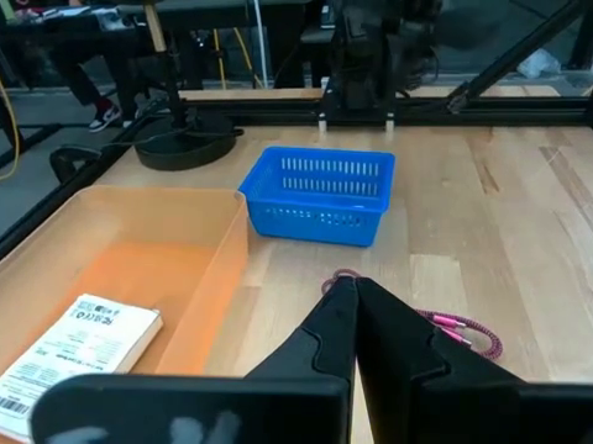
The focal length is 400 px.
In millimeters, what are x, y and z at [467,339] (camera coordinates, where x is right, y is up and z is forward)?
(138, -95, 317)

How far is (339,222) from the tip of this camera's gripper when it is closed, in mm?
292

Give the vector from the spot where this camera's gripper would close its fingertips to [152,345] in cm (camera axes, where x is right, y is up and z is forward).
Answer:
(-13.4, -8.5, 22.9)

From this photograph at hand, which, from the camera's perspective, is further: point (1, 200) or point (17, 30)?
point (1, 200)

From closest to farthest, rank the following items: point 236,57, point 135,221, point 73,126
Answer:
point 135,221 < point 236,57 < point 73,126

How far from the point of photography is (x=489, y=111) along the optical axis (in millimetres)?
620

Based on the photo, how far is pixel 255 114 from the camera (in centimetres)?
68.7

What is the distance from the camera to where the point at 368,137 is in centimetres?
61.7

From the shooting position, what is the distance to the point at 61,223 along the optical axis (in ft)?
1.30

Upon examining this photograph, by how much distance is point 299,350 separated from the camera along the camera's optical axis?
0.211 ft

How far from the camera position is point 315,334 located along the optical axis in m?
0.07

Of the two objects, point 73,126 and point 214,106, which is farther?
point 73,126

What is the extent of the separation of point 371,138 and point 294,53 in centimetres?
43.9

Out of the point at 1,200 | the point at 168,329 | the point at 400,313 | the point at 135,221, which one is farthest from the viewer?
the point at 1,200

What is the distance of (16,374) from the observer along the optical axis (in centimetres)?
30.6

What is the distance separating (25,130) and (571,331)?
366.0 centimetres

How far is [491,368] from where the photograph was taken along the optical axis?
2.36 inches

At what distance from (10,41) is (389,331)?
2578mm

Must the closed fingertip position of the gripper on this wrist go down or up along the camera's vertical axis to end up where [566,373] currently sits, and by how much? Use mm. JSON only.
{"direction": "down", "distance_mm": 92}

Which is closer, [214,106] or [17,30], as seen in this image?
[214,106]

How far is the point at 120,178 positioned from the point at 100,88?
2.97 meters

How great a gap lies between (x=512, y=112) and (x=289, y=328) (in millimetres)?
508

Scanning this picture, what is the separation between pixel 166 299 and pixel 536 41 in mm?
572

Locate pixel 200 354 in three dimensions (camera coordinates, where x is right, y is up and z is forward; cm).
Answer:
(-7.5, -10.4, 31.3)

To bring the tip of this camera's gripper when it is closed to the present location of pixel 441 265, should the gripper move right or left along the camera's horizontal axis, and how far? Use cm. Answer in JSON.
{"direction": "right", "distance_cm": 12.9}

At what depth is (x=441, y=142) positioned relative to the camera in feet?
1.93

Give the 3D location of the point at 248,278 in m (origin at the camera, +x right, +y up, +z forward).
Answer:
(-0.046, -0.055, 0.393)
